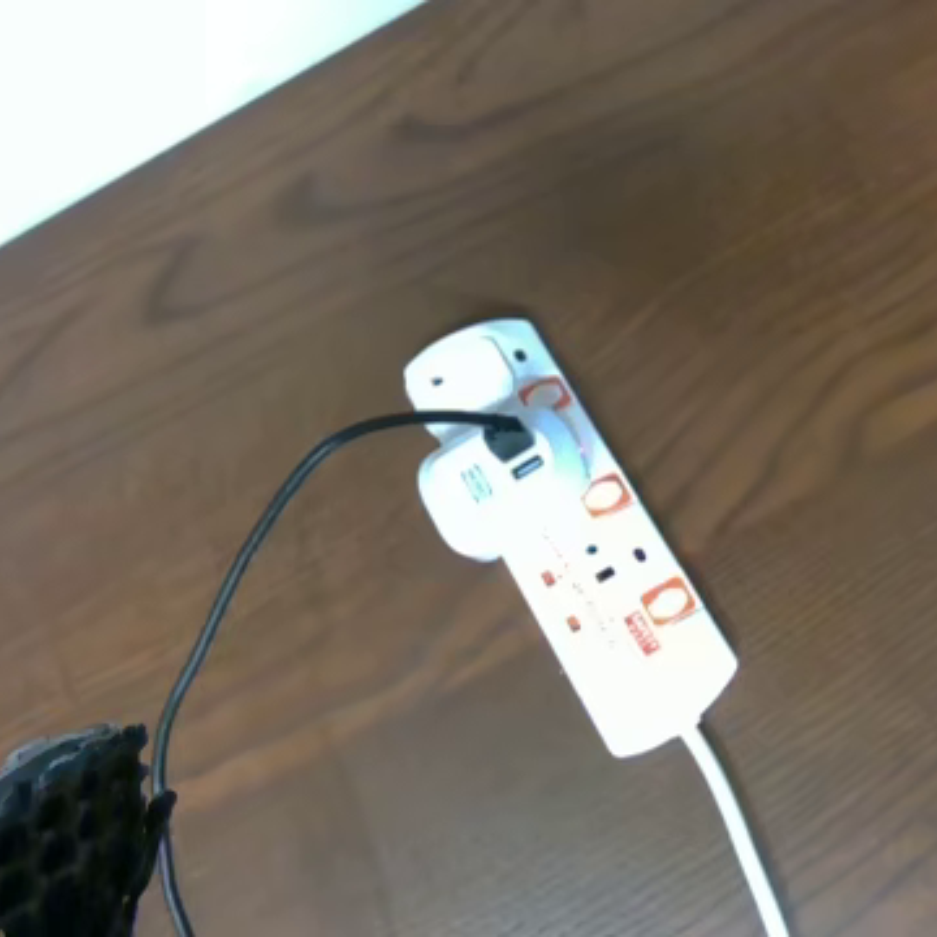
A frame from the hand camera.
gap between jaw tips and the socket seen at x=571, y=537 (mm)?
278 mm
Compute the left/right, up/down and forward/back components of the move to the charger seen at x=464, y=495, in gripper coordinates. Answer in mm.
left by 29 mm; down by 87 mm; forward by 242 mm
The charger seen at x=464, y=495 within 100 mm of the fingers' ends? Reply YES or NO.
NO
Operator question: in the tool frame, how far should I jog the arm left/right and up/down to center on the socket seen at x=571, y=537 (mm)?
right by 16 mm; down by 112 mm
